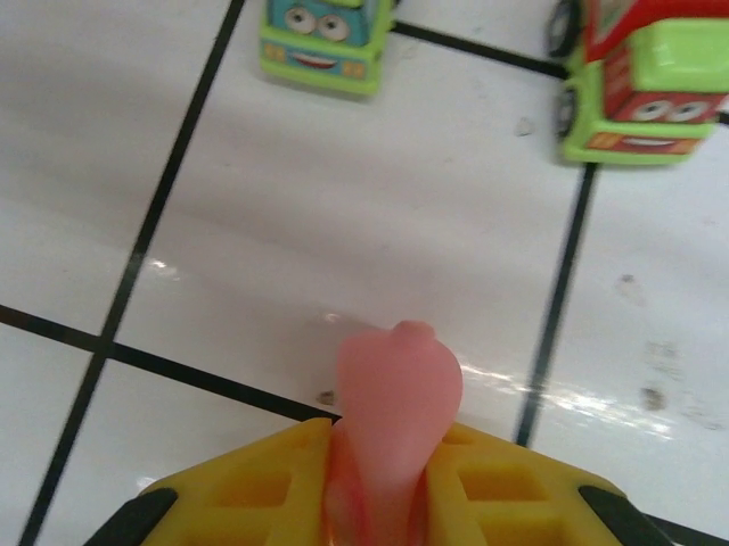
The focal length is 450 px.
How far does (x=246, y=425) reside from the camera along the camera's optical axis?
0.339 feet

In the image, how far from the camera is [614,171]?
0.111 meters

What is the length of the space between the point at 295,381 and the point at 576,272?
7.2 cm

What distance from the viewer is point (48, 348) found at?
0.106 meters

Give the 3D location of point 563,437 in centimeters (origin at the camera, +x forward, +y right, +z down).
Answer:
(10.2, 4.6, 3.7)

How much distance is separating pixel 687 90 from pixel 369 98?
0.223ft

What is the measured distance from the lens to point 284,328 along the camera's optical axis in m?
0.106

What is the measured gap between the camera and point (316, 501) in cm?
6.4

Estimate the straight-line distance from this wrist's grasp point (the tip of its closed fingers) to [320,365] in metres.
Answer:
0.022

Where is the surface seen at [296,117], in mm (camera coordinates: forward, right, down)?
(114, -17, -41)

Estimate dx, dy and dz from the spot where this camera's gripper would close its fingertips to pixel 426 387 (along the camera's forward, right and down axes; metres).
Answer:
(-0.007, 0.010, -0.013)

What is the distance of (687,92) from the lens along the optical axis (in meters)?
0.087

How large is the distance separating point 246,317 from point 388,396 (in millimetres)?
42

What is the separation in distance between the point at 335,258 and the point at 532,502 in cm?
6.7

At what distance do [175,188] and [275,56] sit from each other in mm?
40

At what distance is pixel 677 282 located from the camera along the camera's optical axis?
107 millimetres

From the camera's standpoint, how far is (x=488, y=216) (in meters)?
0.110

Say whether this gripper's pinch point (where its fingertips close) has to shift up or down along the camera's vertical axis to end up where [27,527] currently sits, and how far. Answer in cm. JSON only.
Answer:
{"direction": "down", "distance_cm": 2.2}

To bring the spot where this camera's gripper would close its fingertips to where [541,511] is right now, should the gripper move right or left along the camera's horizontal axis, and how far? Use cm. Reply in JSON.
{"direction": "right", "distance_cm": 2.1}

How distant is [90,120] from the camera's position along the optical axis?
0.375 feet

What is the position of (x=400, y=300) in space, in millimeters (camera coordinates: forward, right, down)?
(107, 9, 5)

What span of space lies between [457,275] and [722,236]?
0.216 ft
